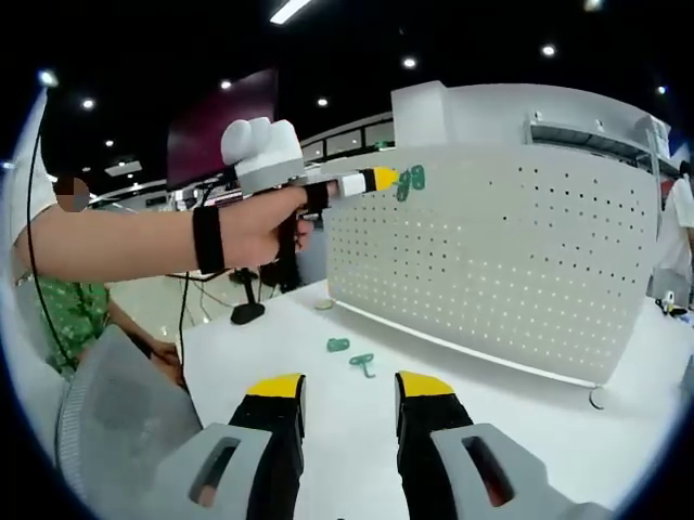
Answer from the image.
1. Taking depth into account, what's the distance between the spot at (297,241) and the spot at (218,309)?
Approx. 235.9 centimeters
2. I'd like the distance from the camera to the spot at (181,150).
Approx. 65.6 centimeters
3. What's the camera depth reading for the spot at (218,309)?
Approx. 212.1 centimeters
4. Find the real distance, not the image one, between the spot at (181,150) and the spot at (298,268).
Approx. 205.8 centimeters
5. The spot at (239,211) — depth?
Approx. 17.9 centimeters
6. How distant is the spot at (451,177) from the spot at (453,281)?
Approx. 17.9 centimeters
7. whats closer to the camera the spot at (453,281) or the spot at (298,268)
The spot at (453,281)
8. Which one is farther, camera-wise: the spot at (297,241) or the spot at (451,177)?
The spot at (451,177)
